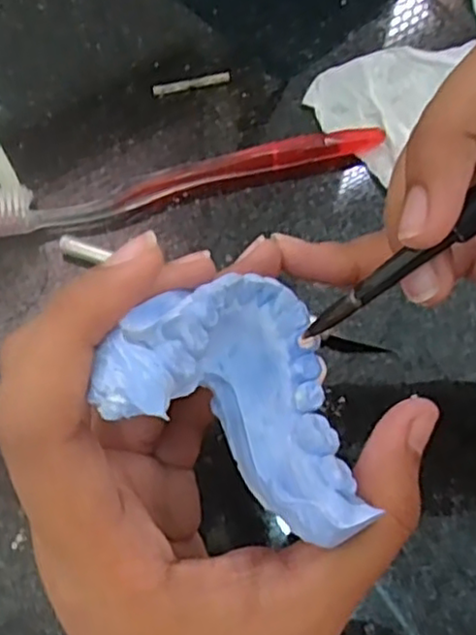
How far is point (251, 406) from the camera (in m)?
0.13
